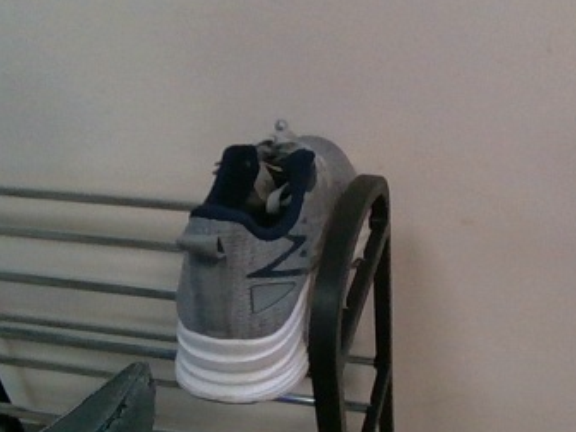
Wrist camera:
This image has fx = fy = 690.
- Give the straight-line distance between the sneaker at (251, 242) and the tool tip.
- About 27.7cm.
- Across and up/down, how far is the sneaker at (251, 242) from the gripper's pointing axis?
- 7.9cm to the left; 11.7cm down.
